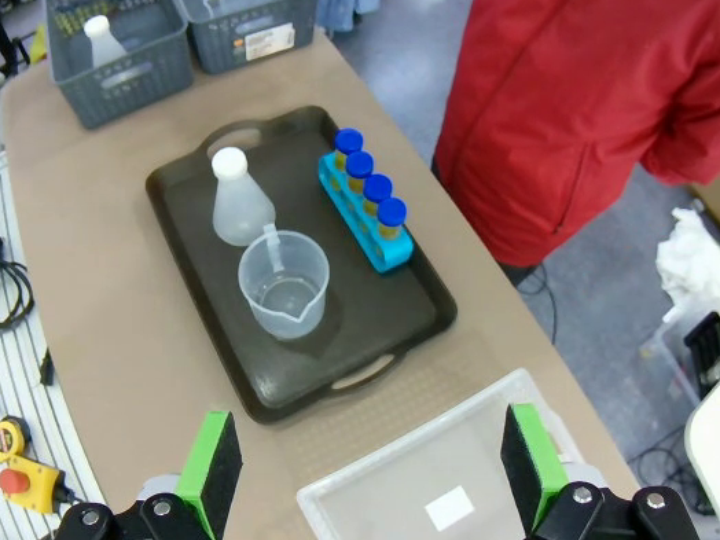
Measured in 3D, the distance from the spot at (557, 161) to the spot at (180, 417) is 570 mm.
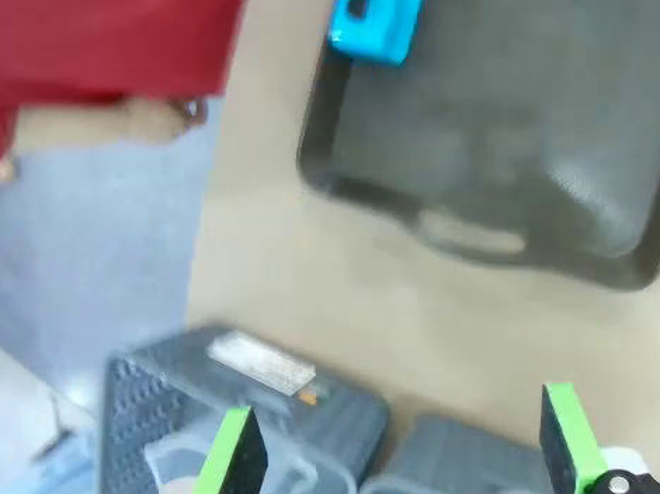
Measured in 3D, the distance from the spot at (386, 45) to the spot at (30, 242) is 2055 mm.
